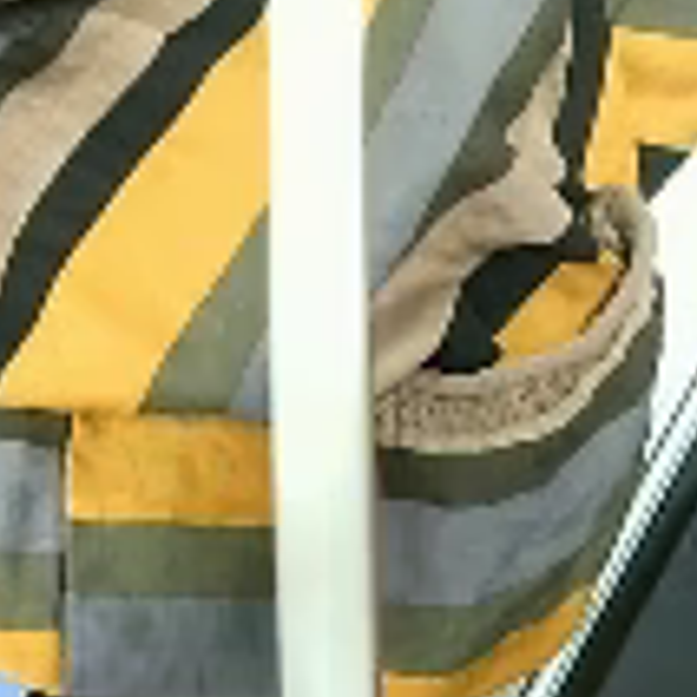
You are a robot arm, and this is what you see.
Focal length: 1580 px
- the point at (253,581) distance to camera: 34.4 centimeters
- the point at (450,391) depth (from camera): 33.8 centimeters
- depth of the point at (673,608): 38.2 centimeters
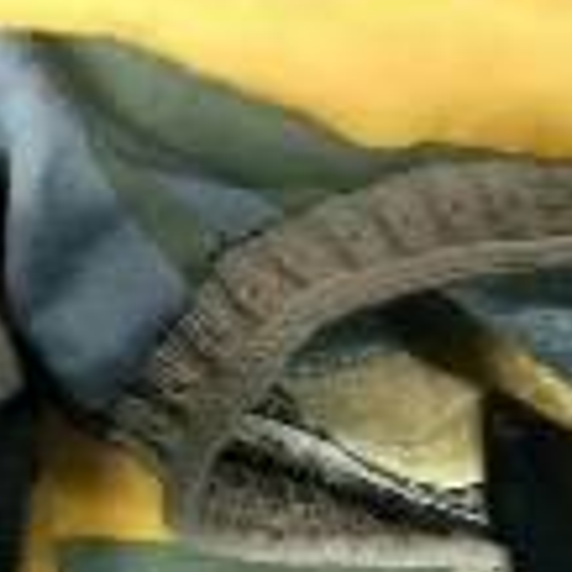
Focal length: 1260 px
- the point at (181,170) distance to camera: 18.4 centimeters
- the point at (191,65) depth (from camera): 17.5 centimeters
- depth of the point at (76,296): 18.3 centimeters
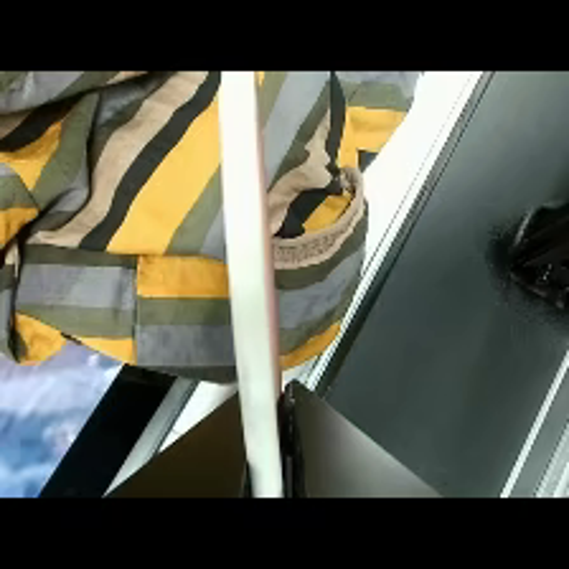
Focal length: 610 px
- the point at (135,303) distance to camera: 33.3 centimeters
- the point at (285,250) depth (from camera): 33.8 centimeters
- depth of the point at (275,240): 33.6 centimeters
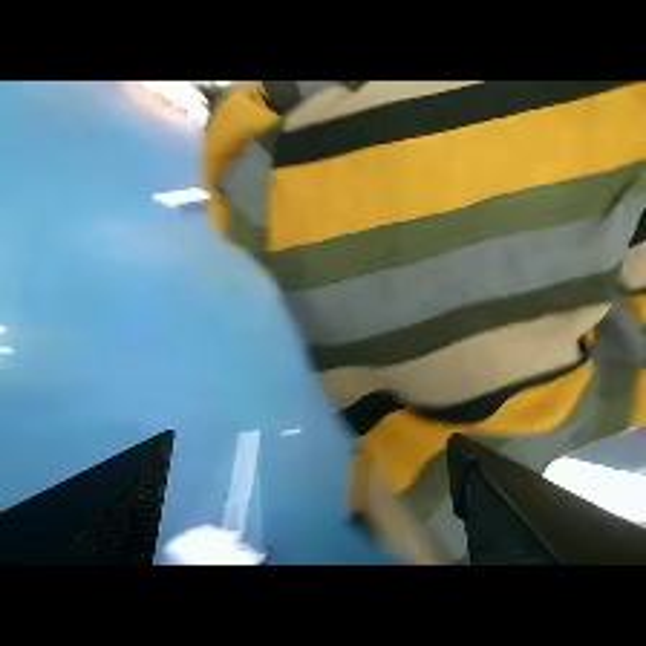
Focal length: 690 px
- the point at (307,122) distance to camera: 29.0 centimeters
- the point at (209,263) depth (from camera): 30.2 centimeters
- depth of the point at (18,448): 28.9 centimeters
